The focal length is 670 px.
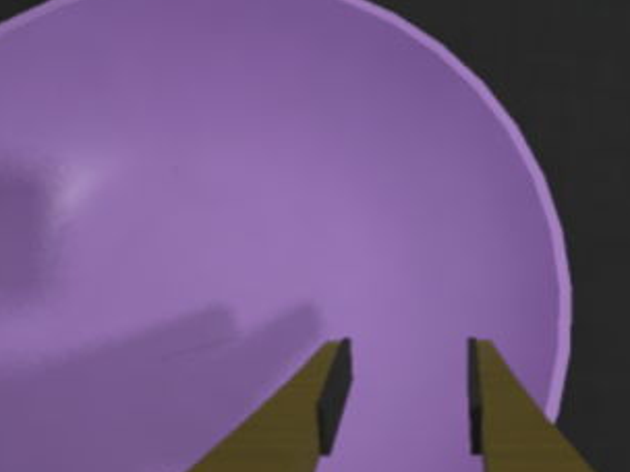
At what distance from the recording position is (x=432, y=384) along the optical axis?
0.187m

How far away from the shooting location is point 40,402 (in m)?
0.199

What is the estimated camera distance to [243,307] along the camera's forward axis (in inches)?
8.07

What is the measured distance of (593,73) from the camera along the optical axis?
22.2cm

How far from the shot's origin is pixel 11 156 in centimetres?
20.6

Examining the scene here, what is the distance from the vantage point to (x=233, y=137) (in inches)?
8.56
